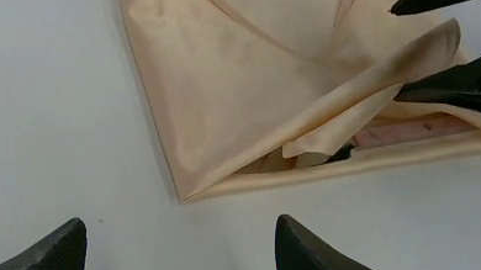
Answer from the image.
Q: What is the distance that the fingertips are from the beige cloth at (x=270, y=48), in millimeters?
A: 219 mm
